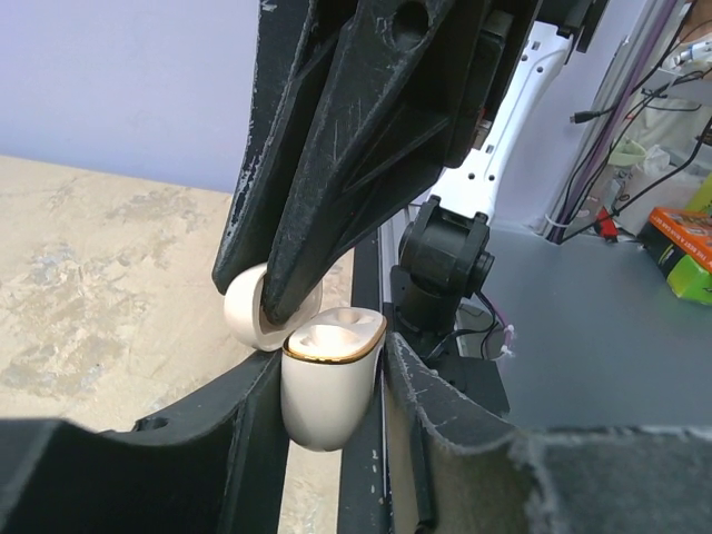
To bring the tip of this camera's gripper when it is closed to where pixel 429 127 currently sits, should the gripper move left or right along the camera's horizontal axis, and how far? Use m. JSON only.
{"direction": "right", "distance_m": 0.028}

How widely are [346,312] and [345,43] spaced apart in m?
0.073

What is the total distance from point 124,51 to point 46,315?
1.299 ft

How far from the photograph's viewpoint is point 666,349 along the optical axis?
0.547 meters

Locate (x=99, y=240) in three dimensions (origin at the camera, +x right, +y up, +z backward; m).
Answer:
(-0.323, 0.036, -0.526)

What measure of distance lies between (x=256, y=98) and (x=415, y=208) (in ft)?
2.128

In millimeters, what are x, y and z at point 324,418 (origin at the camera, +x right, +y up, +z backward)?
(-10, -37, -108)

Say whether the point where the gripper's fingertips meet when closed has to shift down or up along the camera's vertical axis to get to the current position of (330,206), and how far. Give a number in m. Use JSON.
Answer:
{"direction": "up", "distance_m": 0.041}

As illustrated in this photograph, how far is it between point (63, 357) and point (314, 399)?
383 millimetres

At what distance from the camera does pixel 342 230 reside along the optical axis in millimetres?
128

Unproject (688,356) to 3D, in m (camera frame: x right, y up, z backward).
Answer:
(0.412, -0.109, -0.544)

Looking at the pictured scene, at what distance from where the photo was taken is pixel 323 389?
0.353ft

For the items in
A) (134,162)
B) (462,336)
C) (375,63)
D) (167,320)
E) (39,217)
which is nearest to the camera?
(375,63)

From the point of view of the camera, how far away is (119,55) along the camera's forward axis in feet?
1.983

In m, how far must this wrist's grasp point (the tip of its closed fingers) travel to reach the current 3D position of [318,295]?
0.017

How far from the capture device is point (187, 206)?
2.054 ft

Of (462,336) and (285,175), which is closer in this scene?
(285,175)

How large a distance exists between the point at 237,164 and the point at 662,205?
729 millimetres

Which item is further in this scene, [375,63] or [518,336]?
[518,336]

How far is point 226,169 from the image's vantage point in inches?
27.25

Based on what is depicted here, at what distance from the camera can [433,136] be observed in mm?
135

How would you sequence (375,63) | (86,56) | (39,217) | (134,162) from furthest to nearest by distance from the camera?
1. (134,162)
2. (86,56)
3. (39,217)
4. (375,63)

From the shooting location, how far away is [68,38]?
596 millimetres

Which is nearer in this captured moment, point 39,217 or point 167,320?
point 167,320

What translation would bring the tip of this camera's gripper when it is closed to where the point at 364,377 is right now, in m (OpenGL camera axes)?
(0.008, -0.004, 0.034)

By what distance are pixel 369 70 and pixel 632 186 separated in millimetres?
825

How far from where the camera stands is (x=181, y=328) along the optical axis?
44.1cm
